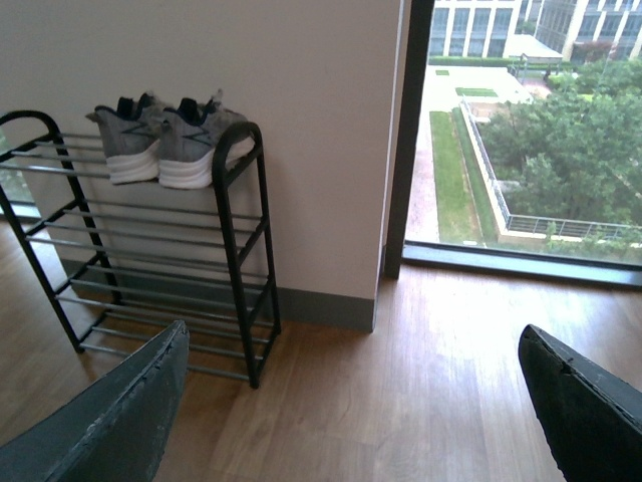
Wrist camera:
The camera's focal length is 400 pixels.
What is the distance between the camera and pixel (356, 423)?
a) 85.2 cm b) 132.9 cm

a) 85.2 cm

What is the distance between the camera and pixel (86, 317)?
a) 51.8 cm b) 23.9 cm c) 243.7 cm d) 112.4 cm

d) 112.4 cm

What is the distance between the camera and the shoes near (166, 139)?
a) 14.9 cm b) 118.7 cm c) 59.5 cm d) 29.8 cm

c) 59.5 cm

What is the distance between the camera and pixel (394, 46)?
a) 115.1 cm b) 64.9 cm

b) 64.9 cm

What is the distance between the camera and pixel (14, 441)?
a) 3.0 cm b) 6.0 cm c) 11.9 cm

b) 6.0 cm

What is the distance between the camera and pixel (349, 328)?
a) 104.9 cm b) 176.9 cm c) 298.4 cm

a) 104.9 cm

